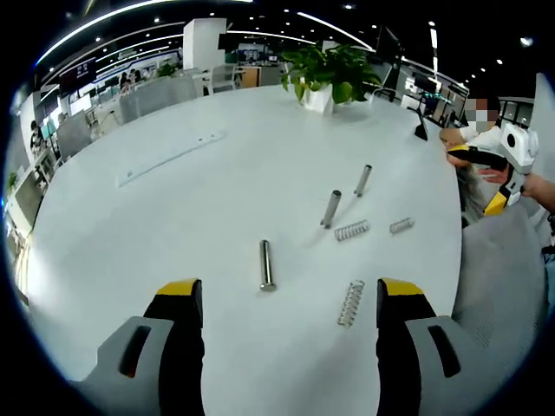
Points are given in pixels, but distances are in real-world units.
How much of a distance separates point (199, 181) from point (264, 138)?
0.669ft

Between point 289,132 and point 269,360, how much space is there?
47.5cm

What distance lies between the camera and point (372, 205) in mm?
279

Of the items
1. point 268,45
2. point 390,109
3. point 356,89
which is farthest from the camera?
point 268,45

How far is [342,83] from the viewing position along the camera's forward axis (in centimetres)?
50.5

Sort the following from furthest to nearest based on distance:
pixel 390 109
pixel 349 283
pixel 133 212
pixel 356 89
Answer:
pixel 390 109 > pixel 356 89 > pixel 133 212 > pixel 349 283

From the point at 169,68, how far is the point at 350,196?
3271 mm

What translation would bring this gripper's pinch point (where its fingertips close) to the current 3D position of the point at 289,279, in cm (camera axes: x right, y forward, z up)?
(0.1, 7.0, -2.4)

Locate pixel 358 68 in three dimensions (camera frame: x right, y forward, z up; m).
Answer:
(0.248, 0.462, 0.454)

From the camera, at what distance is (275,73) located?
162.61 inches

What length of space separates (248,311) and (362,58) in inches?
29.75

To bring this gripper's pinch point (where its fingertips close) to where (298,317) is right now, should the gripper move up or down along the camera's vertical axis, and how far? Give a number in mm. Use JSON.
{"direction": "down", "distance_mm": 55}

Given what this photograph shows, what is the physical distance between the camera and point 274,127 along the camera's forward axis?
48.0 cm

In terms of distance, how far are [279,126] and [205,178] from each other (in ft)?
0.923

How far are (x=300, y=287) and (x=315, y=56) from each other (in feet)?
2.217

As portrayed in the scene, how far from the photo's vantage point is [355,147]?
1.414ft

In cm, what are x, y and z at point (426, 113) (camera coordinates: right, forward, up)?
(389.9, 350.5, 246.8)

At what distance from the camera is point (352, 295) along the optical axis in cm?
17.3

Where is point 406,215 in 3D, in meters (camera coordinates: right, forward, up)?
(0.210, 0.269, -0.023)

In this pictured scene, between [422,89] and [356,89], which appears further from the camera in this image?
[422,89]

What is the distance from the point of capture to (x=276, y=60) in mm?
4675

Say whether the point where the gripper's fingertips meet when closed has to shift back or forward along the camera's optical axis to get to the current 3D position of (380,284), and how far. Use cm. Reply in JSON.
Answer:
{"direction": "back", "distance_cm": 2.1}

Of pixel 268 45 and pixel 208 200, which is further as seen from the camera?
pixel 268 45

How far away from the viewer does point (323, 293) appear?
0.574 ft

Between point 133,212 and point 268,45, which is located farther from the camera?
point 268,45

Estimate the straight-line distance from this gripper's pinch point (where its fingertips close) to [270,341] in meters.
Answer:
0.076

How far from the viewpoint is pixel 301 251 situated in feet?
0.696
